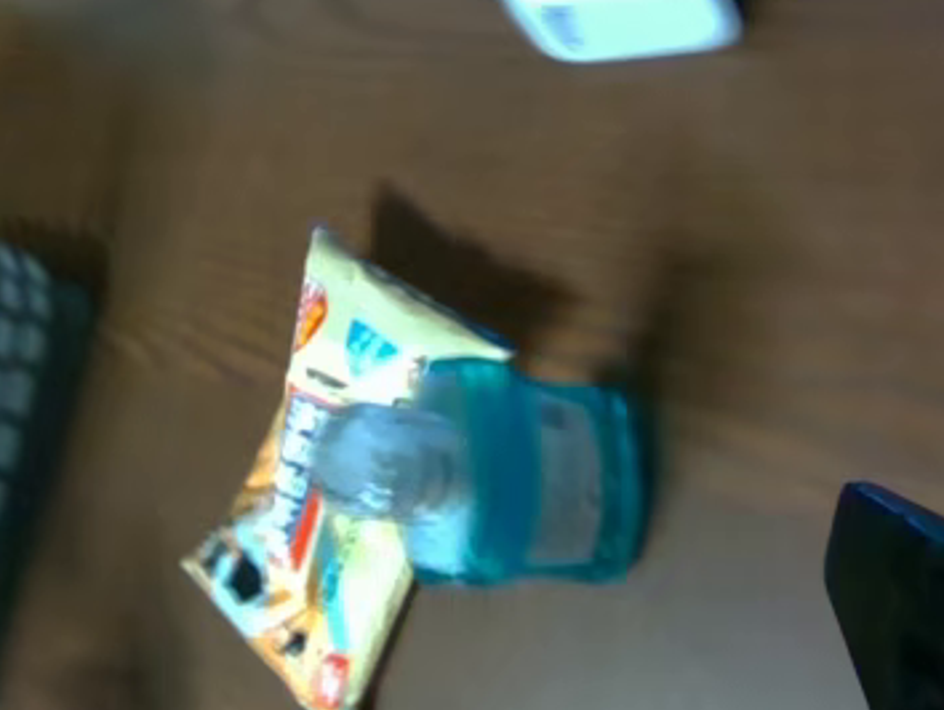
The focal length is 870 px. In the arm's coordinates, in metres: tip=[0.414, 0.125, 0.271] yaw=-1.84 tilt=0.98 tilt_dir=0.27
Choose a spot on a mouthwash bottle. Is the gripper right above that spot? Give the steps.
Mouthwash bottle: at (497, 465)
Spot straight below the gripper: (849, 596)
Gap right in the picture ≈ -0.069 m
Gap up in the picture ≈ 0.036 m
Picture right, in the arm's axes = (cos(yaw), sin(yaw)) = (cos(-1.84), sin(-1.84)) = (-0.266, -0.964)
Picture up, in the arm's axes = (-sin(yaw), cos(yaw)) = (0.964, -0.266)
Move = gap right × picture right + gap up × picture up = -0.069 × (-0.266, -0.964) + 0.036 × (0.964, -0.266) = (0.053, 0.057) m
Goal = tip + move = (0.414, 0.125) + (0.053, 0.057) = (0.467, 0.182) m
Distance to move = √(0.053² + 0.057²) = 0.078 m
Lined up (within 0.02 m)? 0.078 ≥ 0.02, so no
